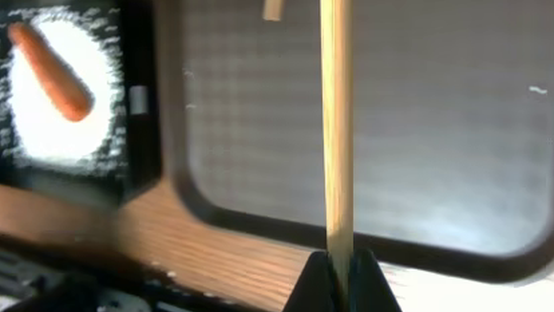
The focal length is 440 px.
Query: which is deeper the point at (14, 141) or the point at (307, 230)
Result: point at (14, 141)
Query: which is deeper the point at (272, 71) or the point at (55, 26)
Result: point at (55, 26)
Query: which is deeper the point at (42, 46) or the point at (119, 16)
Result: point at (42, 46)
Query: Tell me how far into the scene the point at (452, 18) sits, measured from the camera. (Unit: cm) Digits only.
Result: 24.2
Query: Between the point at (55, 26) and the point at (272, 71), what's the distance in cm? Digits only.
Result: 25.3
